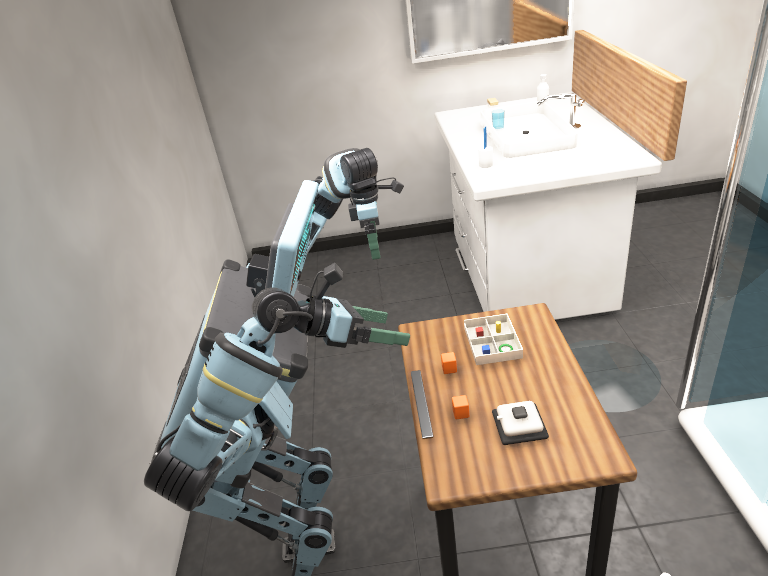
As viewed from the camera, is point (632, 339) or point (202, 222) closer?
point (632, 339)

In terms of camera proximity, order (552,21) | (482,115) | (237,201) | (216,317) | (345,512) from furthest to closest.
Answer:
(237,201), (552,21), (482,115), (345,512), (216,317)

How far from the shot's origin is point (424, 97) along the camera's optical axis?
3.564 m

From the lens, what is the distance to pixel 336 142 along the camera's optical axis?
3.675m

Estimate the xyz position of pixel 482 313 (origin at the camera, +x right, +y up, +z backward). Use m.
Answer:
(0.326, -0.084, -1.917)

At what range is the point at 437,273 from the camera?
3.617 m

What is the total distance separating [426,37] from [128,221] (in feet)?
6.673

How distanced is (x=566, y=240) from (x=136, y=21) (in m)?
2.218

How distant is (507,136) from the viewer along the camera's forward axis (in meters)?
2.983

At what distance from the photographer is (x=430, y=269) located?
12.026ft

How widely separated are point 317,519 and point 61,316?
947 mm

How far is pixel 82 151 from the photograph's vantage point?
6.319 ft

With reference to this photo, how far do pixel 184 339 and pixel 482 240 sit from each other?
1.472 metres

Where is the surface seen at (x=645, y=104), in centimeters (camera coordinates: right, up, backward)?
(116.9, 82.0, -259.1)

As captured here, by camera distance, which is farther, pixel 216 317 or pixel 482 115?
pixel 482 115

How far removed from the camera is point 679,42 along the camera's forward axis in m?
3.505

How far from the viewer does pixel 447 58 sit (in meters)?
3.393

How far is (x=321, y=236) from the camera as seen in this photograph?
4.034m

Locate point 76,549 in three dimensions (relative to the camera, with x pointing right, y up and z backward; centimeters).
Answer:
(-82.9, -70.5, -156.3)

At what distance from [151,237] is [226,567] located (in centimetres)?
132.7

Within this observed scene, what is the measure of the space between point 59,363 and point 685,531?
2115 millimetres

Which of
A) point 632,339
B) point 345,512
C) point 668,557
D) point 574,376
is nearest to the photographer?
point 574,376

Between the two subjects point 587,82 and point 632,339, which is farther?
point 587,82
